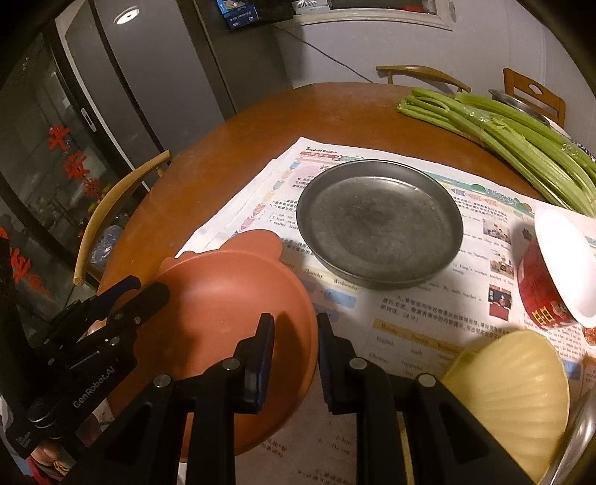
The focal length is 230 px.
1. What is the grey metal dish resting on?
The grey metal dish is resting on a newspaper spread over the table.
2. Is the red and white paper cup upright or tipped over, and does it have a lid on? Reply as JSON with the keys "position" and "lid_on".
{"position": "tipped over", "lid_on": false}
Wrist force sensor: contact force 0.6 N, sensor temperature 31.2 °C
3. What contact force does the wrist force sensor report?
The wrist force sensor reports a contact force of 0.6 N.
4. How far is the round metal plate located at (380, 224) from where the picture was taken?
0.185 m
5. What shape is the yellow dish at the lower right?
The yellow dish is shaped like a scallop shell.
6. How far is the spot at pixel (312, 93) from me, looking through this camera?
0.444 m
